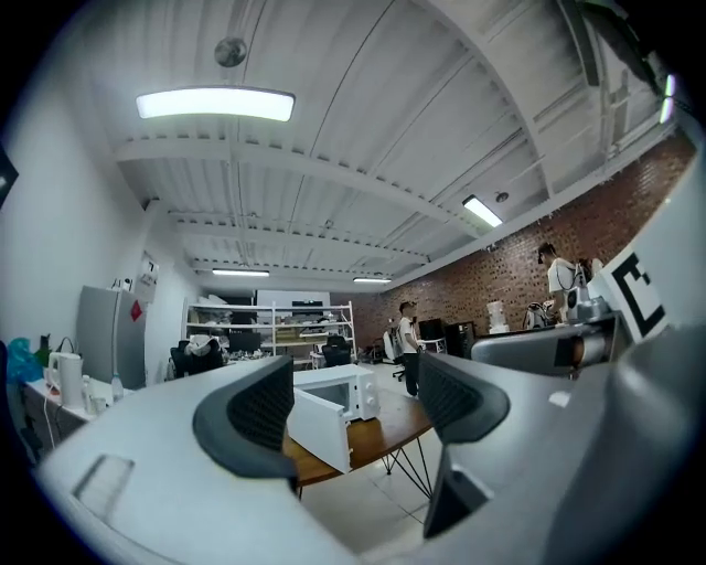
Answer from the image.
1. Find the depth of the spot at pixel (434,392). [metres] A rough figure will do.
0.07m
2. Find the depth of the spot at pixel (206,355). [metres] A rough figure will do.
1.44m
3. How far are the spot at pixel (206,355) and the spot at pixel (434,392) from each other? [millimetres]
2381mm
